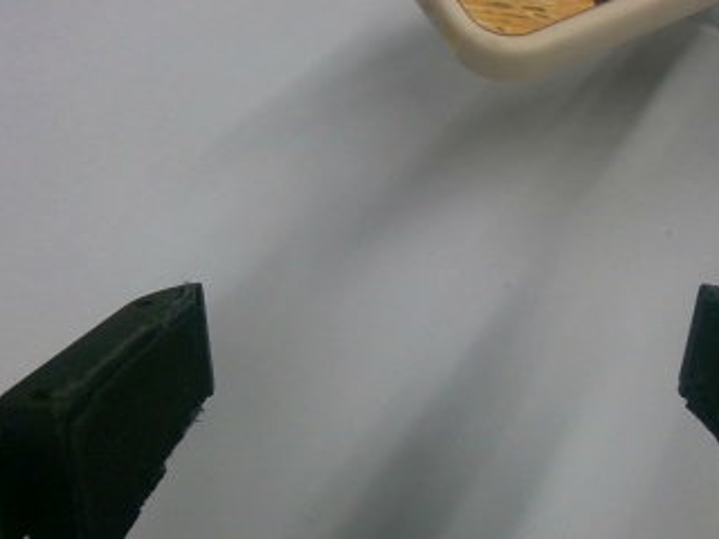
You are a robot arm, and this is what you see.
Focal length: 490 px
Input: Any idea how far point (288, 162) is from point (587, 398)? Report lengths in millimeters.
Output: roughly 151 mm
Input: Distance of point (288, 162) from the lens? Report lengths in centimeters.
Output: I'd say 21.4 cm.
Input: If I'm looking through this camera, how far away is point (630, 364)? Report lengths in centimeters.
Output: That's 16.6 cm.
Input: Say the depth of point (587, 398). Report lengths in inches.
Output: It's about 6.3 in away.
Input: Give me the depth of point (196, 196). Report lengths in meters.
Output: I'd estimate 0.207 m.
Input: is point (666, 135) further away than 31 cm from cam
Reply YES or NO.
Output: NO
